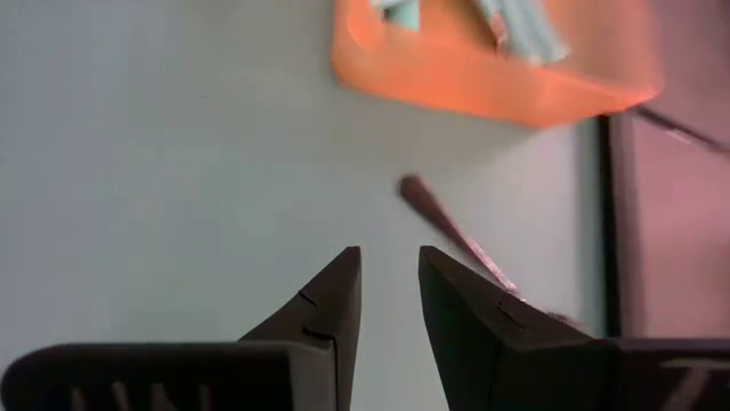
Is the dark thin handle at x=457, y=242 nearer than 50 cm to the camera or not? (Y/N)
Y
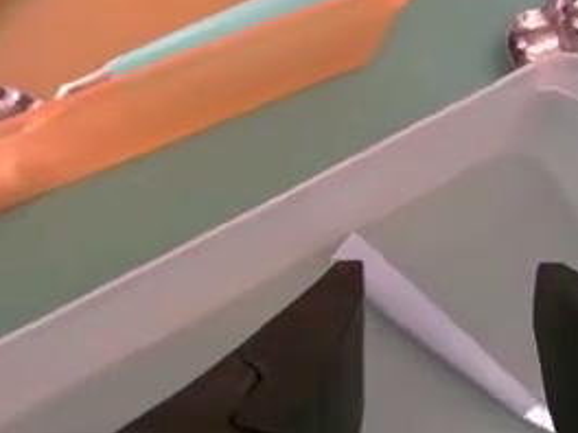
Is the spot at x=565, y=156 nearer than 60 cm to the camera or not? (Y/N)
Y
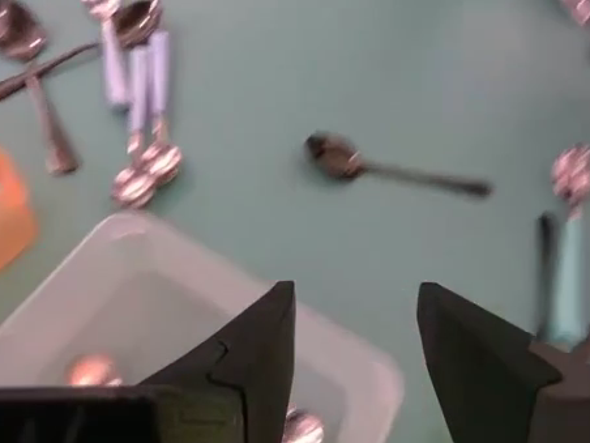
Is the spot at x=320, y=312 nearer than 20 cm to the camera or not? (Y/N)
N
